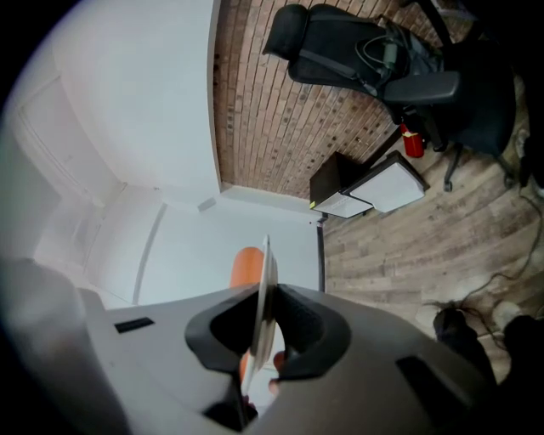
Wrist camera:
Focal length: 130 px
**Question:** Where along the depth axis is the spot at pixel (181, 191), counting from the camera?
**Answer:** 133.5 cm

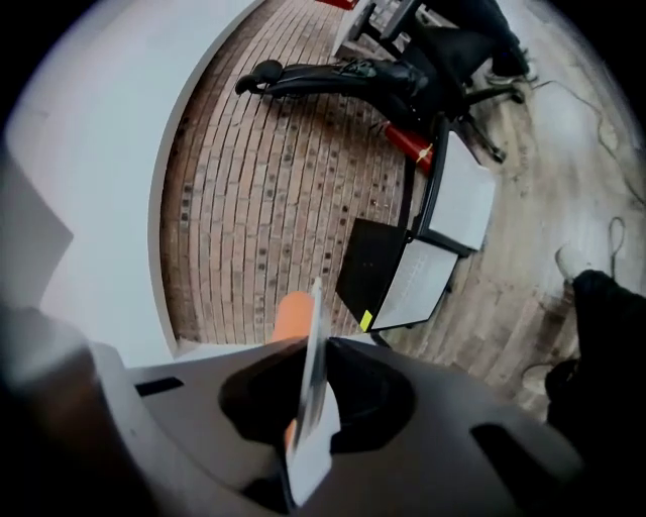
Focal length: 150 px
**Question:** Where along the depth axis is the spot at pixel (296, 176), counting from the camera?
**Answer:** 69.7 cm

